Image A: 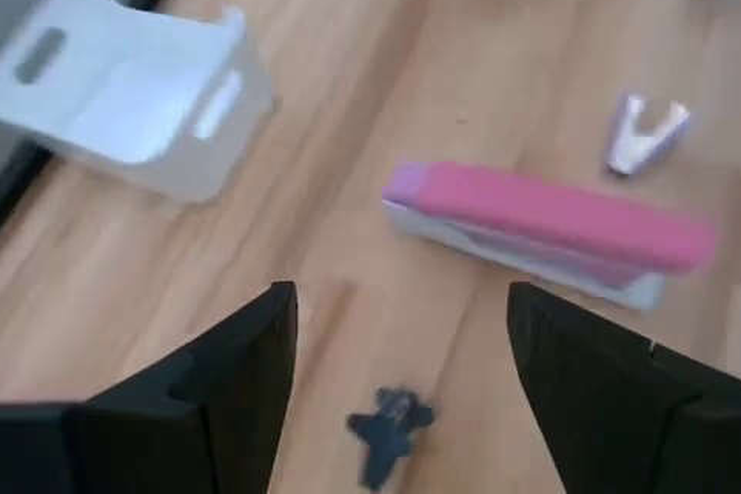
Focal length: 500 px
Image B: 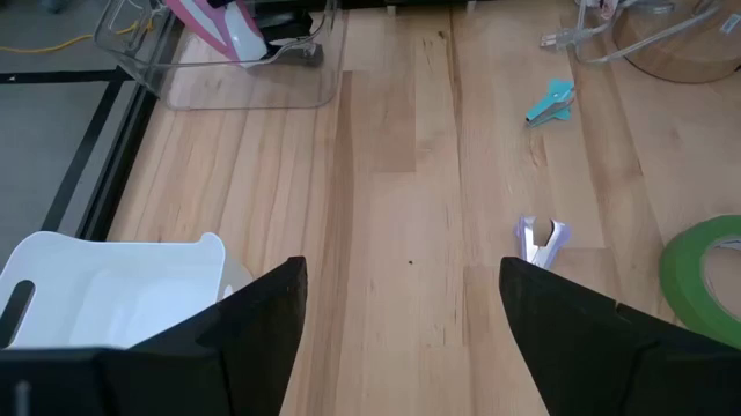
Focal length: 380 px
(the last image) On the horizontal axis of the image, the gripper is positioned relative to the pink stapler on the right.
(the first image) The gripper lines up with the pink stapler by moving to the right.
